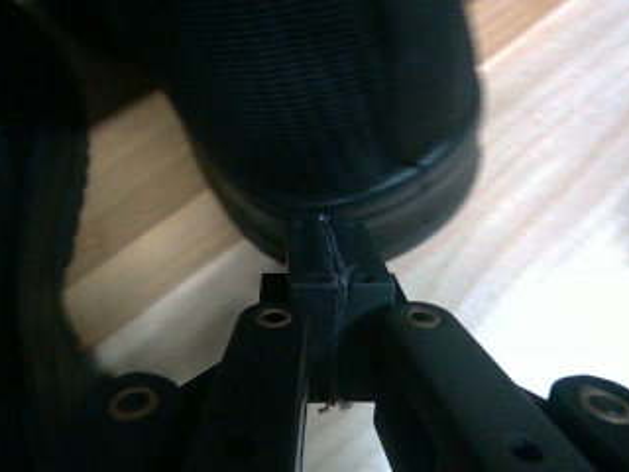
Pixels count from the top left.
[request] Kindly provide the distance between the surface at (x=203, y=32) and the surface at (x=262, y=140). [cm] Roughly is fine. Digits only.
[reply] 3
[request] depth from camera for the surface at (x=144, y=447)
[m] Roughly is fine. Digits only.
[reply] 0.05
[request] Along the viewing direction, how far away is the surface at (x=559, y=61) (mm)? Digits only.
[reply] 178
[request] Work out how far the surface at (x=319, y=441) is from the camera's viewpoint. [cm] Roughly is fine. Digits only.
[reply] 14
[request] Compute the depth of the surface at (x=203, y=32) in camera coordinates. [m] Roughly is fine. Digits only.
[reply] 0.10
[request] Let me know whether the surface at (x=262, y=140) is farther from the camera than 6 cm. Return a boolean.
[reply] true
